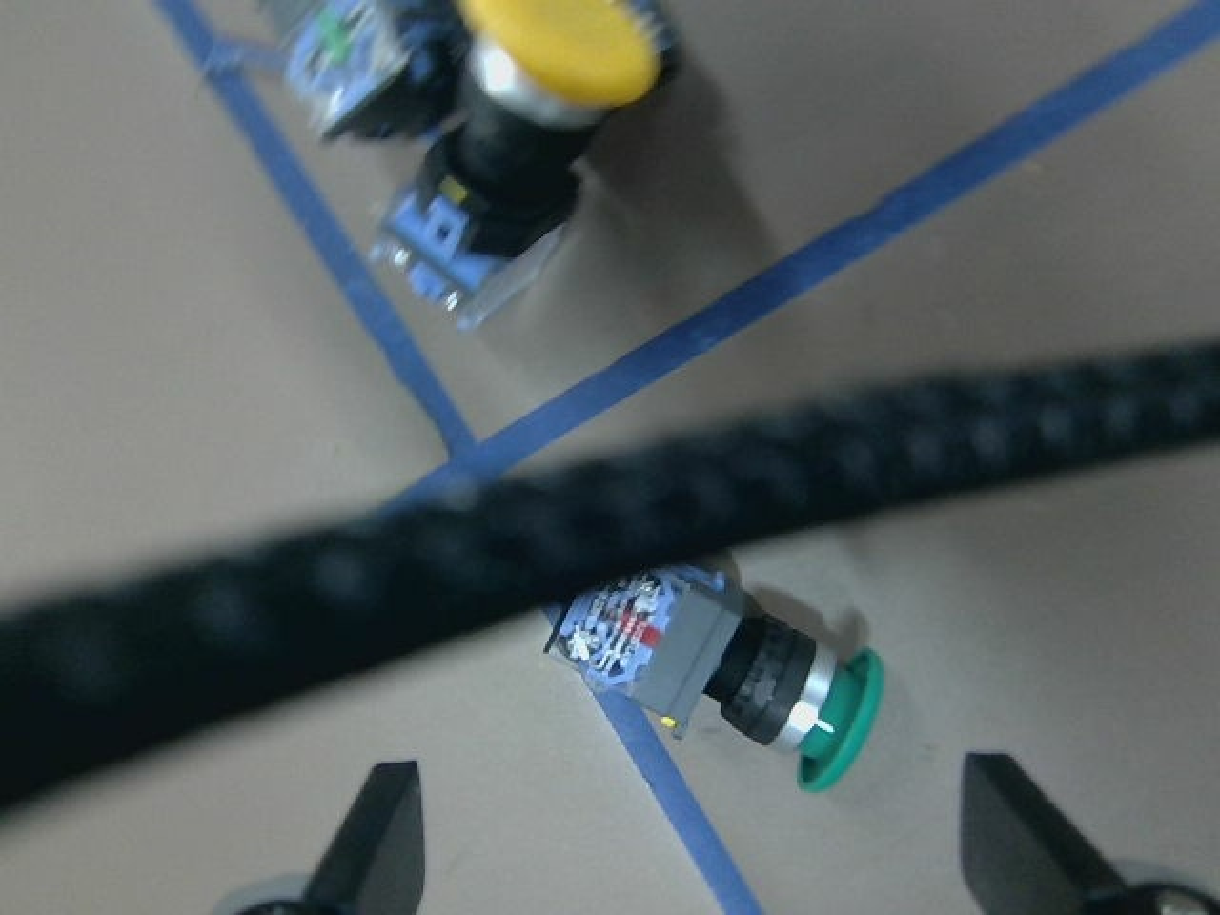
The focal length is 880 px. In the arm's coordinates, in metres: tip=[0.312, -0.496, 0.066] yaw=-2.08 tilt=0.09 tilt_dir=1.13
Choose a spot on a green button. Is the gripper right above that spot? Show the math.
Green button: pixel (732, 666)
Spot straight below the gripper: (688, 676)
Error right in the image ≈ 0.011 m
Error up in the image ≈ 0.001 m
Image right, in the arm's axes = (cos(yaw), sin(yaw)) = (cos(-2.08), sin(-2.08)) = (-0.487, -0.873)
Image up, in the arm's axes = (-sin(yaw), cos(yaw)) = (0.873, -0.487)
Move = error right × image right + error up × image up = 0.011 × (-0.487, -0.873) + 0.001 × (0.873, -0.487) = (-0.004, -0.010) m
Goal = tip + move = (0.312, -0.496) + (-0.004, -0.010) = (0.308, -0.506) m
Distance to move = √((-0.004)² + (-0.010)²) = 0.011 m
Lined up (within 0.02 m)? 0.011 < 0.02, so yes
